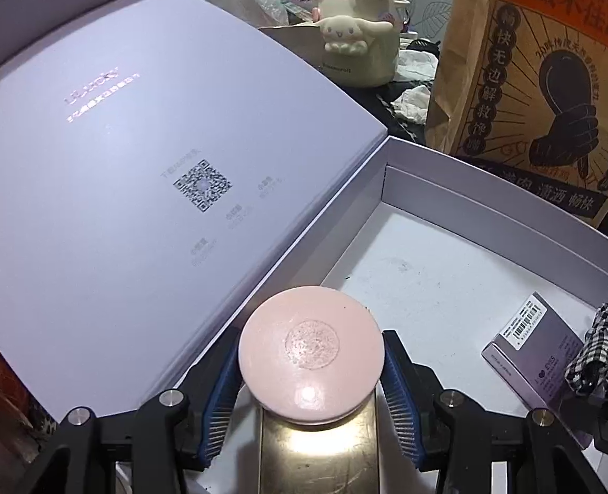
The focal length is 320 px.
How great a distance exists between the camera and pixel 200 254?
12.1 cm

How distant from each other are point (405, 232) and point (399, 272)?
0.107 feet

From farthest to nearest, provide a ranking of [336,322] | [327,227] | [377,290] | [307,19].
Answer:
[307,19] → [377,290] → [327,227] → [336,322]

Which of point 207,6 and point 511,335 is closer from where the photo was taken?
point 511,335

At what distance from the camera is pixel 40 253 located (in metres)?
0.096

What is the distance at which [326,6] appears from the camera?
0.892 ft

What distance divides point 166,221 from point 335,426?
10.2 centimetres

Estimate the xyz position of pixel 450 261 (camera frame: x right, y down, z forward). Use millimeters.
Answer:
(93, 9, 190)

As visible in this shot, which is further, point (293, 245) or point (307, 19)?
point (307, 19)

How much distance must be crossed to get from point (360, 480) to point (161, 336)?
89mm

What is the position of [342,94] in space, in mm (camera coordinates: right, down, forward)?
(23, -93, 181)

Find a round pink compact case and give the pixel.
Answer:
(311, 360)

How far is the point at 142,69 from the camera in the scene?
13.8cm

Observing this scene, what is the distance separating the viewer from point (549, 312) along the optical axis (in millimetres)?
145

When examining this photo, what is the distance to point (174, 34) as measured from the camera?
15.4 centimetres

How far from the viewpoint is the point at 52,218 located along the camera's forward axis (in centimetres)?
10.2

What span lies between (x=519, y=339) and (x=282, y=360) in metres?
0.128

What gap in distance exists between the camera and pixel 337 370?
0.098 metres
